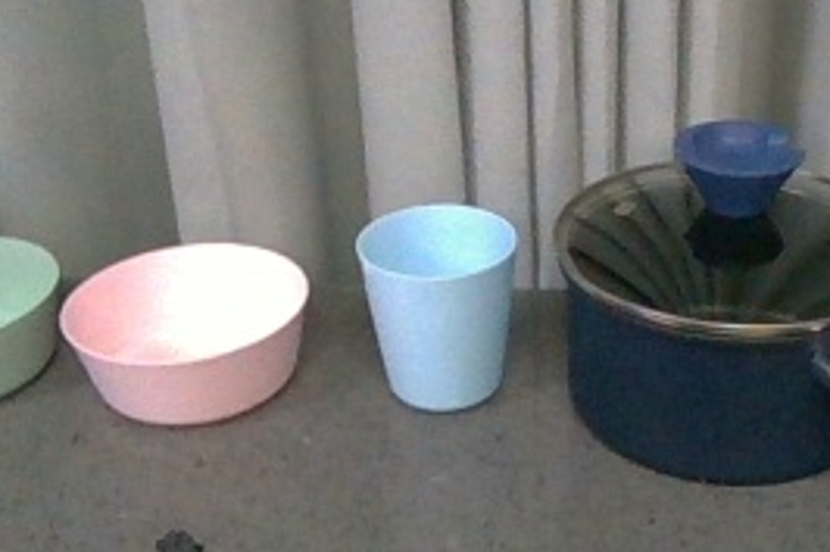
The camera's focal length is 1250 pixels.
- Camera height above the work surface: 34.7 cm
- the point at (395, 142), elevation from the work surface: 9.6 cm
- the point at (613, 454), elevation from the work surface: 0.0 cm
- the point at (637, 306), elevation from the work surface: 8.9 cm
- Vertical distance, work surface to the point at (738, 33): 15.4 cm
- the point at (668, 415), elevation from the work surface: 3.6 cm
